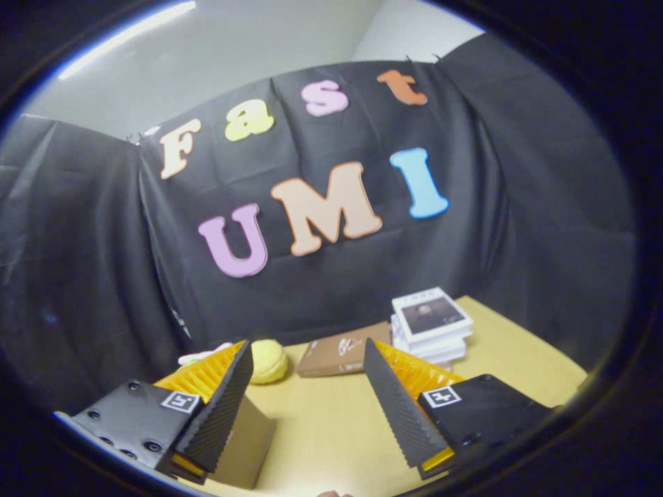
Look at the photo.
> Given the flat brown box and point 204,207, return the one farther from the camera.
Point 204,207.
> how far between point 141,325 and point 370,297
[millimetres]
1068 millimetres.
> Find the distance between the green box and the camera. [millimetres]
No green box visible.
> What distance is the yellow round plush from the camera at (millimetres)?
540 millimetres.
